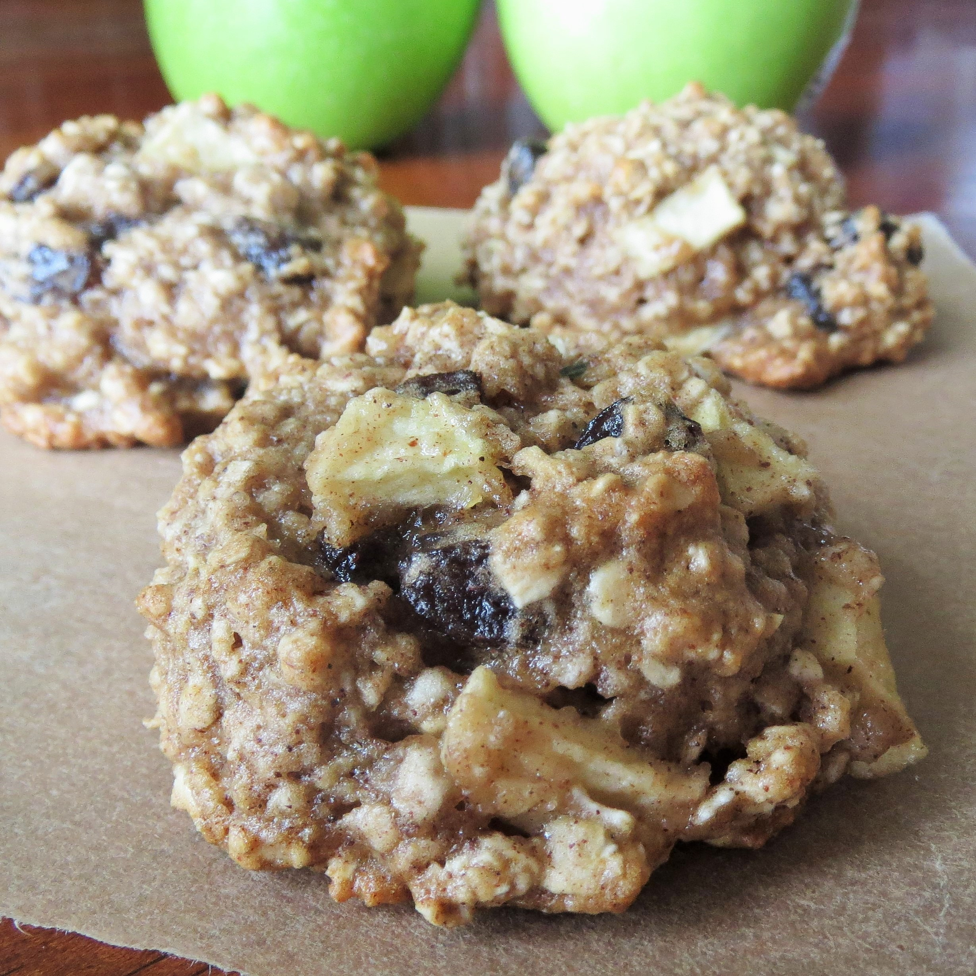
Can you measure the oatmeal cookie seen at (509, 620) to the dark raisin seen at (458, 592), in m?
0.005 meters.
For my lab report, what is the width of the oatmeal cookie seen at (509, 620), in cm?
6.2 centimeters.
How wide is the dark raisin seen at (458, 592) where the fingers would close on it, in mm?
10 millimeters.
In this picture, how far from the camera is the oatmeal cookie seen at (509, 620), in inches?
5.3 inches.
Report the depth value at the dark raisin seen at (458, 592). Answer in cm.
13.5 centimeters.
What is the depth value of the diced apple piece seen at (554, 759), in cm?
13.1 centimeters.
